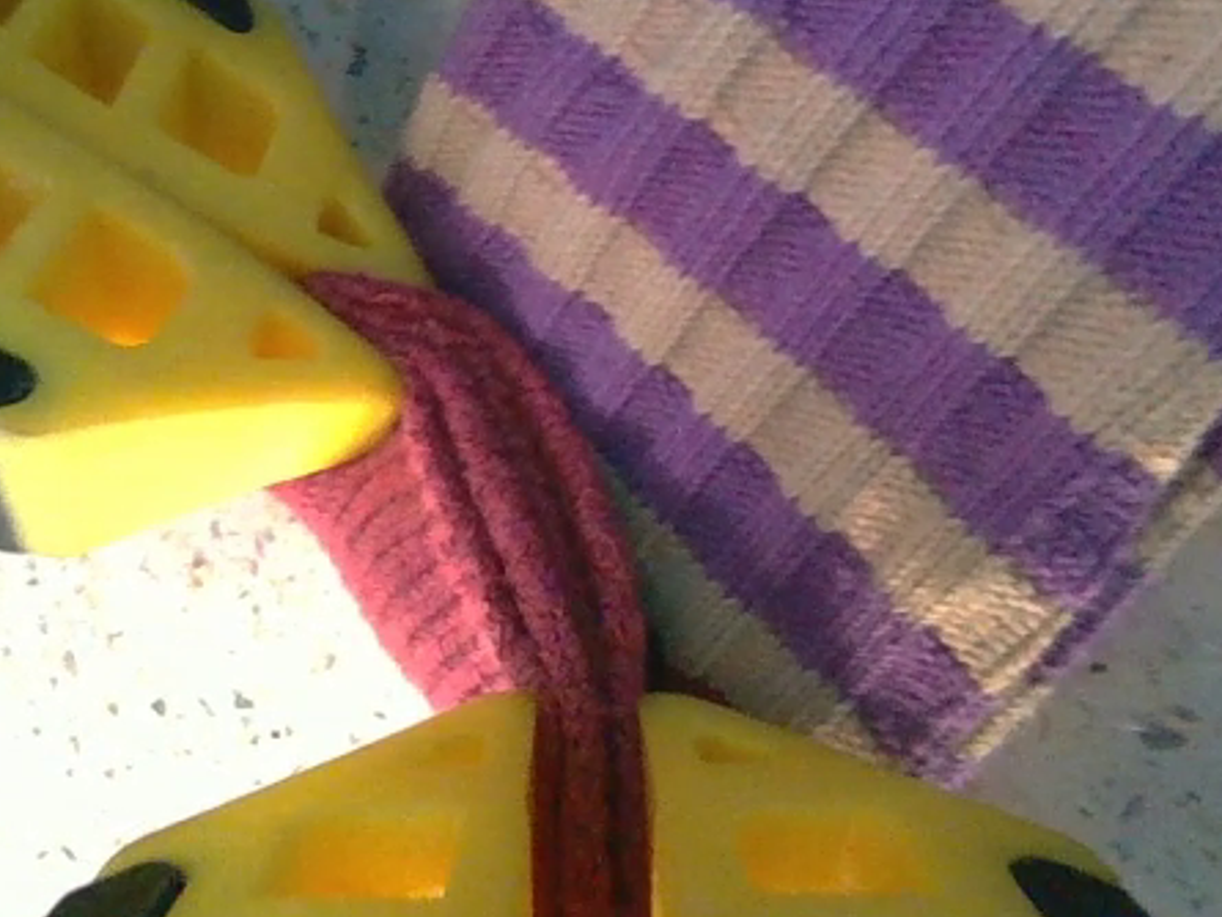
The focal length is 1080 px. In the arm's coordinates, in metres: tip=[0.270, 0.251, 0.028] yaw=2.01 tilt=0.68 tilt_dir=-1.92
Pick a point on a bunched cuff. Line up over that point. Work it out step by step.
Bunched cuff: at (476, 531)
Where the gripper would land: (591, 747)
Error right in the image ~ -0.009 m
Error up in the image ~ 0.019 m
Image right, in the arm's axes = (cos(yaw), sin(yaw)) = (cos(2.01), sin(2.01)) = (-0.425, 0.905)
Image up, in the arm's axes = (-sin(yaw), cos(yaw)) = (-0.905, -0.425)
Move = error right * image right + error up * image up = -0.009 * (-0.425, 0.905) + 0.019 * (-0.905, -0.425) = (-0.013, -0.016) m
New position = tip + move = (0.270, 0.251) + (-0.013, -0.016) = (0.257, 0.235) m
Length of the move = sqrt((-0.013)**2 + (-0.016)**2) = 0.021 m
Lined up before the move (within 0.02 m)? 0.021 >= 0.02, so no
